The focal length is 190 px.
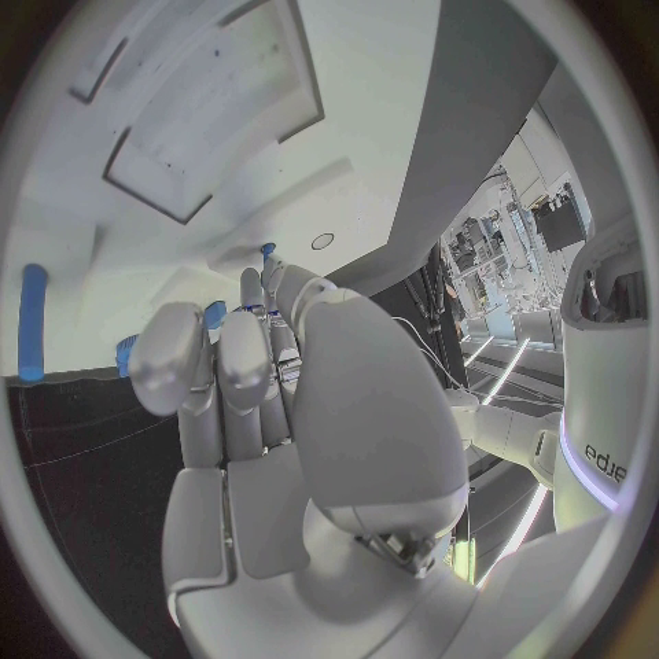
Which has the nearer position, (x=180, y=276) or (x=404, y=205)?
(x=180, y=276)

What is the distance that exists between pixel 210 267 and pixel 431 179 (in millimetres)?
204

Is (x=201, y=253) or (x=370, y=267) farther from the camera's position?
(x=370, y=267)

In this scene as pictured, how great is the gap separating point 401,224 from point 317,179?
0.502 feet

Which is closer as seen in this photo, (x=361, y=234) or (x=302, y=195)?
(x=302, y=195)

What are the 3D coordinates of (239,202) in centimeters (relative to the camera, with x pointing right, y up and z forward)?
(-4.5, 5.5, 8.7)

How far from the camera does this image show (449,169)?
13.0 cm

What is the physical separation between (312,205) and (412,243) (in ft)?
0.82

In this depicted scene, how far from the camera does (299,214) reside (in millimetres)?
118

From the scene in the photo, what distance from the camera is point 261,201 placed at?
93 millimetres

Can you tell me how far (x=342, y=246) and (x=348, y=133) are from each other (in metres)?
0.12

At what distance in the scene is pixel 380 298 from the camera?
664 millimetres

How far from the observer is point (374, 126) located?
0.08 m

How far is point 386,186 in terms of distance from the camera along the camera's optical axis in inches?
5.05

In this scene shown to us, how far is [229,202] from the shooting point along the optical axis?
0.08 m

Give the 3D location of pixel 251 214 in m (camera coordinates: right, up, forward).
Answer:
(-0.042, 0.054, 0.099)

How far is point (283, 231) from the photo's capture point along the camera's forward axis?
4.97 inches
